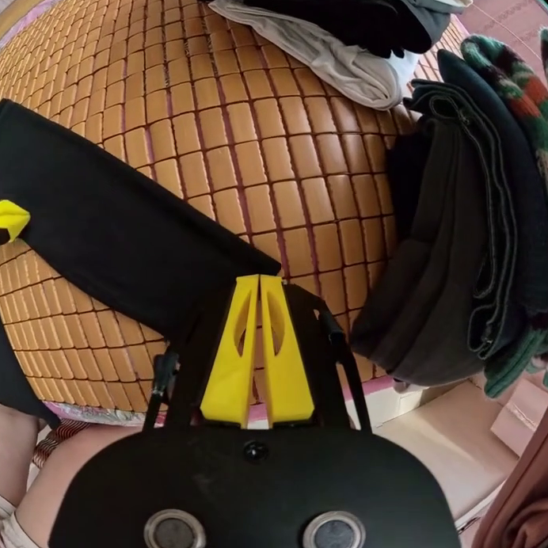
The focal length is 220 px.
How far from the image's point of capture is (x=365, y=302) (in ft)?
0.54

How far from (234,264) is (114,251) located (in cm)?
9.5

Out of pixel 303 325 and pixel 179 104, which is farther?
pixel 179 104

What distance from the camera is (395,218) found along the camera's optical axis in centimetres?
16.3

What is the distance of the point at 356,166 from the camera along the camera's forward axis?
0.15m

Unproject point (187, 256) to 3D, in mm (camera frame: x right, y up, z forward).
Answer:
(-61, 12, 149)

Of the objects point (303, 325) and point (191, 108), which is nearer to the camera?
point (303, 325)

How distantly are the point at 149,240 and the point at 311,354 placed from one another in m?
0.14

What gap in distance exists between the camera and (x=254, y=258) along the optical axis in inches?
6.02

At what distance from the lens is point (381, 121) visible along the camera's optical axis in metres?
0.15

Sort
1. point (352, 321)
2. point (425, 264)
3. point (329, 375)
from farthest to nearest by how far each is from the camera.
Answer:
point (352, 321)
point (425, 264)
point (329, 375)

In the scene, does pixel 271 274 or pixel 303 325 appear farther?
pixel 271 274

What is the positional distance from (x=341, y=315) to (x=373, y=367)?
0.06 m

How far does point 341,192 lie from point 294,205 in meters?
0.04

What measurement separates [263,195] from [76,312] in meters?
0.19

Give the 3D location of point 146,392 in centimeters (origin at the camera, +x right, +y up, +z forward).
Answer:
(-11.4, -10.7, 16.2)

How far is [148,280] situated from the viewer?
0.15m

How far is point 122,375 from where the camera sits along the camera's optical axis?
15.7 centimetres

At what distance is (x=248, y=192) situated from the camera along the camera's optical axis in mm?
148

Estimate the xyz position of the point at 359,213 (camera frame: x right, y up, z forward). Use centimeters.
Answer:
(6.6, 4.6, 15.9)

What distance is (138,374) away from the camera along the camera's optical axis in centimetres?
15.9

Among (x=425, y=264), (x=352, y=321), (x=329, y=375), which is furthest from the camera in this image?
(x=352, y=321)

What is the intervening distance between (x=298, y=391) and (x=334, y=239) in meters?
0.12
